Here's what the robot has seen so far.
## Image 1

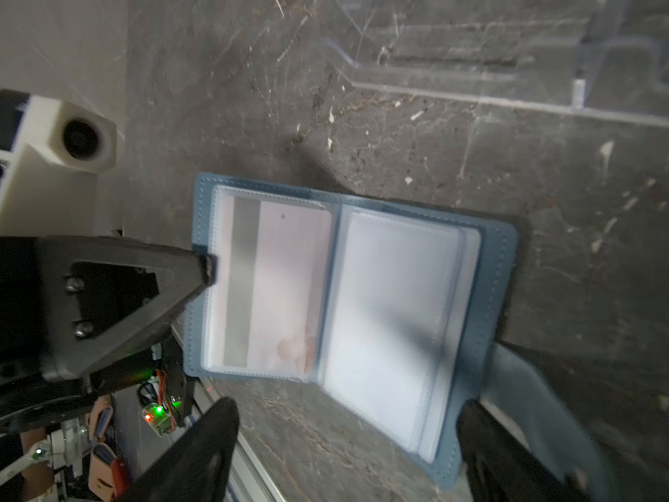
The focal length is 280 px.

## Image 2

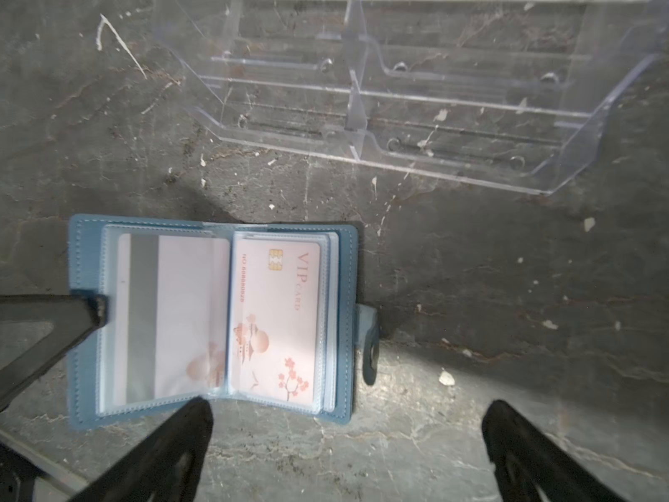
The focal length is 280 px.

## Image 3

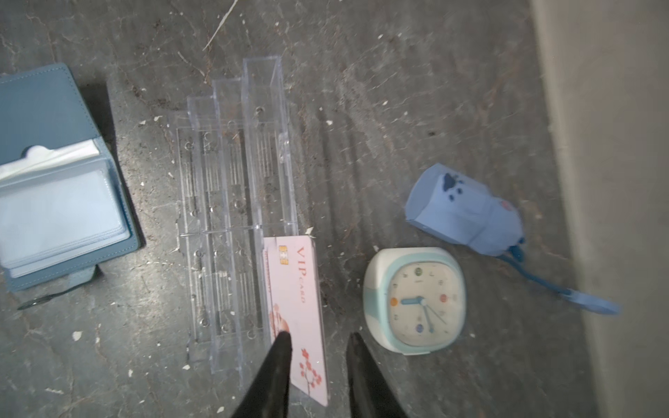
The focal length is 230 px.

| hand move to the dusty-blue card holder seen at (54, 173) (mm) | left by 227; up by 23; forward by 135 |
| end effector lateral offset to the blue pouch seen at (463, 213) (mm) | right by 129 |
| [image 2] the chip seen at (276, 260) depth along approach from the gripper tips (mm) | 85 |
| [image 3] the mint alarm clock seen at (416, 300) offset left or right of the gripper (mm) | right by 95 |
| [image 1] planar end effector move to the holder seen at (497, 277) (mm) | right by 55; up by 34 |
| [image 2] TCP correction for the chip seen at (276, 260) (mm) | left by 41; up by 9 |
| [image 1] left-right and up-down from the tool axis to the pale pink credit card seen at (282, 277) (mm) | left by 33; up by 11 |
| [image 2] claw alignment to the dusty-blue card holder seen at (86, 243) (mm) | left by 139; up by 24 |
